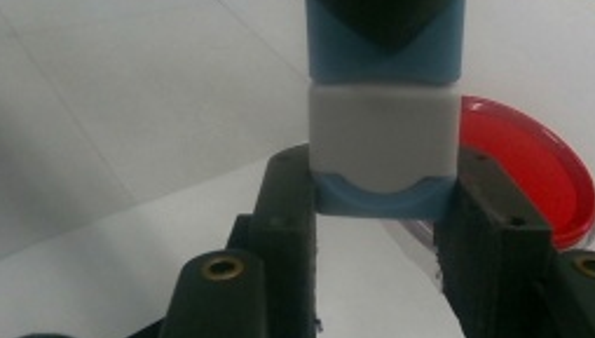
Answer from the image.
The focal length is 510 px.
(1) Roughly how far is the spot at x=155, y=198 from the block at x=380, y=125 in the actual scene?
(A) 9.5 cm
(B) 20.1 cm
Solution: A
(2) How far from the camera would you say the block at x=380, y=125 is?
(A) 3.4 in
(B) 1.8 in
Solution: A
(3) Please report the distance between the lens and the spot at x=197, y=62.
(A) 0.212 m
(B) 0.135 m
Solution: A
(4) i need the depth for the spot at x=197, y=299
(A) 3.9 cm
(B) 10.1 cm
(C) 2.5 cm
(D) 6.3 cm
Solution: D
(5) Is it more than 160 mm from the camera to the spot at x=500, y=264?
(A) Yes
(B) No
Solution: B
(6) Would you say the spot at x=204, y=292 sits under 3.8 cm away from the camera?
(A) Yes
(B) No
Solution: B
